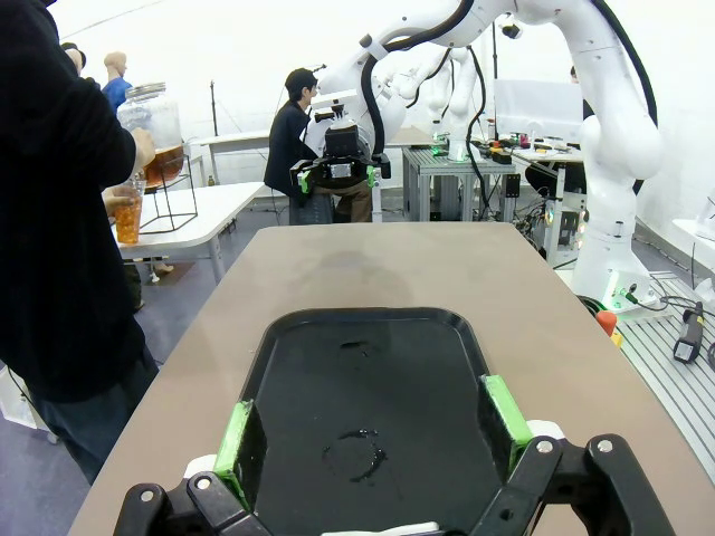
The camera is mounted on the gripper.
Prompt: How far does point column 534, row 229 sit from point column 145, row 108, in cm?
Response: 254

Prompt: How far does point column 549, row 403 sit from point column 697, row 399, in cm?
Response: 38

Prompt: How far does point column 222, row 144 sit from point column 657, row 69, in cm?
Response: 369

